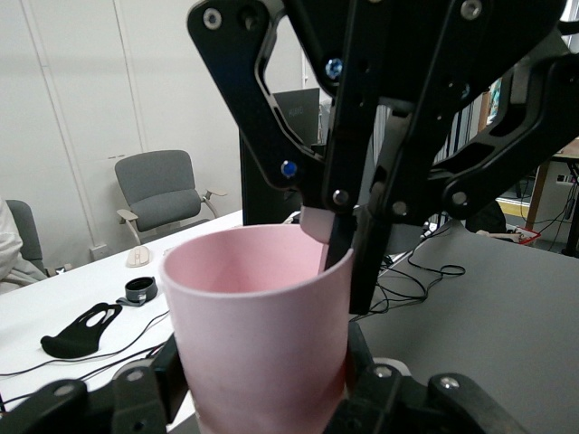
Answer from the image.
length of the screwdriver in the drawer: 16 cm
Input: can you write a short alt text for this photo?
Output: a black gripper holding a pink cup in an office.
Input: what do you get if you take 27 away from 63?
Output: it's 36
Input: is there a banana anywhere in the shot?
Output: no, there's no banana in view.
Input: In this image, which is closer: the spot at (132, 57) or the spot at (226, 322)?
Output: The nearer to the camera, of the spot at (132, 57) and the spot at (226, 322), is the spot at (226, 322).
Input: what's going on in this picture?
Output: a black robot gripper is at the rim of a pink cup, with a white table, cables and grey office chairs in the background.
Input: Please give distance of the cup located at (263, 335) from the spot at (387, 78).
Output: The 3D distance between the cup located at (263, 335) and the spot at (387, 78) comes to 8.4 cm.
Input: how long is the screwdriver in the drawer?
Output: 16 cm
